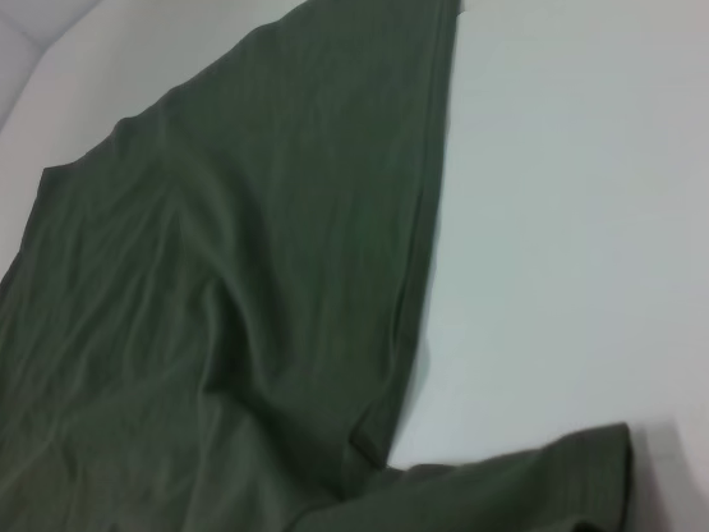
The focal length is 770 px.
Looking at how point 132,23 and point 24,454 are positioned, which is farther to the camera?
point 132,23

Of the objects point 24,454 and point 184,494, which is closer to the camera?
point 184,494

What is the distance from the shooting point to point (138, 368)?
46.9 cm

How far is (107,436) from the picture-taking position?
0.45 meters

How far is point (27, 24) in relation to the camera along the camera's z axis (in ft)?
4.10

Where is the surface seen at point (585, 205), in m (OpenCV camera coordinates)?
(0.091, -0.024, 0.305)

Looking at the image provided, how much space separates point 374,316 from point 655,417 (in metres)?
0.14

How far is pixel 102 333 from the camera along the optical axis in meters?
0.53

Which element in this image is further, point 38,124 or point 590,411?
point 38,124

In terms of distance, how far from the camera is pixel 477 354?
0.30 metres

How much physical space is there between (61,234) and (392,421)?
49.6 centimetres

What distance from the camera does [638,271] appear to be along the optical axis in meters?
0.27

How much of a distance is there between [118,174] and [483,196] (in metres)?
0.44

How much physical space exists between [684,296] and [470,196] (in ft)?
0.39

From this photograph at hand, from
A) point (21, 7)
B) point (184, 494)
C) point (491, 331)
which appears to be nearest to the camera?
point (491, 331)

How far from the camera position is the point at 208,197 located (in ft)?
1.76

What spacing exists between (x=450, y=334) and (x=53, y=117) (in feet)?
2.77

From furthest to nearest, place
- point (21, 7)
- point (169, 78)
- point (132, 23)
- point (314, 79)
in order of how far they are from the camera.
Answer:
point (21, 7) > point (132, 23) > point (169, 78) > point (314, 79)

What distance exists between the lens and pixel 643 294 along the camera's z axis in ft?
0.87

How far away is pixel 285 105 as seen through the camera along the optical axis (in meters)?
0.54

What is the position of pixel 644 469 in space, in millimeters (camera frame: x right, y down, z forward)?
(86, 60, 232)

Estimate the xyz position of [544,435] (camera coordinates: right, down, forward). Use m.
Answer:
(0.063, 0.056, 0.260)

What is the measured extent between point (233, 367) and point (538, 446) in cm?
18.5
